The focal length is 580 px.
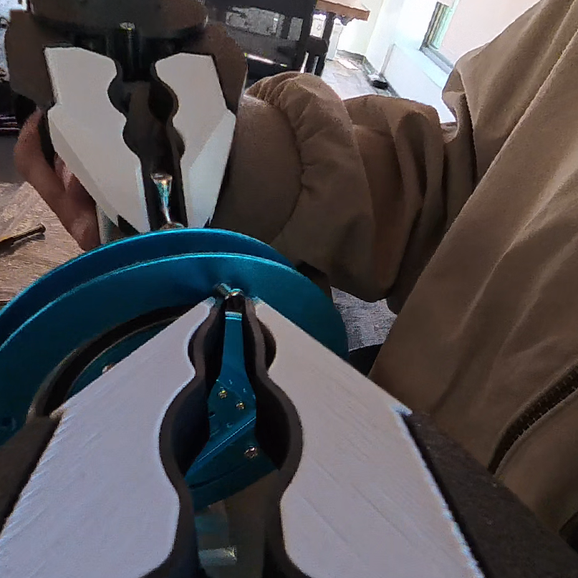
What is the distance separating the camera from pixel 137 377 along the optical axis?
0.10 metres

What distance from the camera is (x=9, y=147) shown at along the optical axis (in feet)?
1.52

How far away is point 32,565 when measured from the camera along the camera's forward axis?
6.4cm

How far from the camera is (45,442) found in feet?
0.27

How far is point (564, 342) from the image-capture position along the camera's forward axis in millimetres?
257
